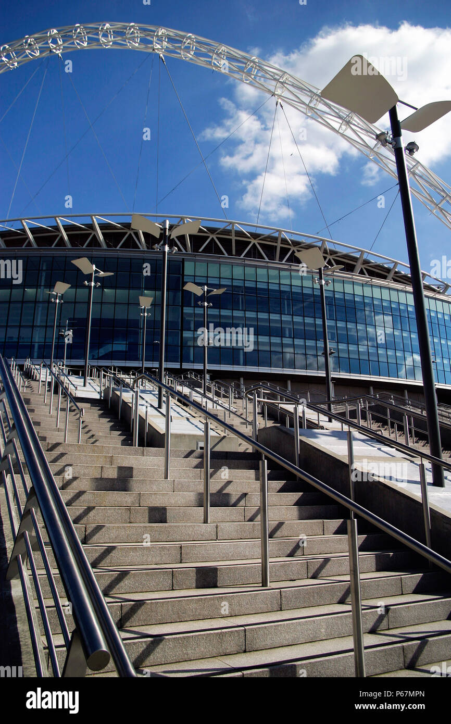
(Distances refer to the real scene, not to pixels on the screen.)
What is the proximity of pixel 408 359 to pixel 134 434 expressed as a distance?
4455cm

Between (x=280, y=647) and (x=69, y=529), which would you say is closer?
(x=69, y=529)

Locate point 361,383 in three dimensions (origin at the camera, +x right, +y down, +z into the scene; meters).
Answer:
(13.19, 2.05, 46.56)

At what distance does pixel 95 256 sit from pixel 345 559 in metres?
44.9

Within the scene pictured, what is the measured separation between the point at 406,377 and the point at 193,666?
4869 centimetres

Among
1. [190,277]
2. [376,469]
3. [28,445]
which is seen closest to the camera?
[28,445]

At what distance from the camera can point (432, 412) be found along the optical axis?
825cm

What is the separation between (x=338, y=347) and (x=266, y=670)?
44.7 metres

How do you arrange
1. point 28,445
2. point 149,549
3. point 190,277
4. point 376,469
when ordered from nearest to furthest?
point 28,445 < point 149,549 < point 376,469 < point 190,277

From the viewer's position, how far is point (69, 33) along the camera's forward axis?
29.5 meters

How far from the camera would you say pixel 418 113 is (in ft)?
31.9

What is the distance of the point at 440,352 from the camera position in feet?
168

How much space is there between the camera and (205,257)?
46312 millimetres

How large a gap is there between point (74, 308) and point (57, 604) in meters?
44.9

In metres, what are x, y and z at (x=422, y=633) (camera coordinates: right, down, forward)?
(1.70, 2.34, 4.14)

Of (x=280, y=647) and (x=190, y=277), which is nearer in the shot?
(x=280, y=647)

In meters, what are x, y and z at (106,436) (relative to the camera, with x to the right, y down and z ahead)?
(-2.35, 1.47, 9.46)

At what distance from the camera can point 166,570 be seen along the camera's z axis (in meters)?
4.09

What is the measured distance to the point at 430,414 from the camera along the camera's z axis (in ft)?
27.1

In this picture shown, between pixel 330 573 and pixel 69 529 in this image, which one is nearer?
pixel 69 529

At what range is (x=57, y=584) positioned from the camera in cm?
371

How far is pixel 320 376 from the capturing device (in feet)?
148

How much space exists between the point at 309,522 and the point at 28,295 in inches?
1769
